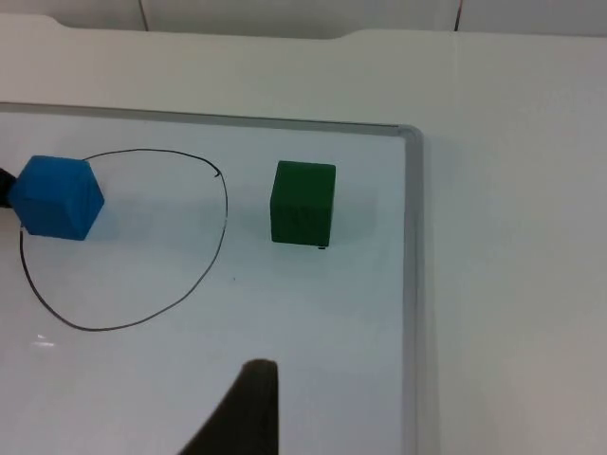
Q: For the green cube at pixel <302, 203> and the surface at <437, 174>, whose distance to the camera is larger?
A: The surface at <437, 174>, I'd say.
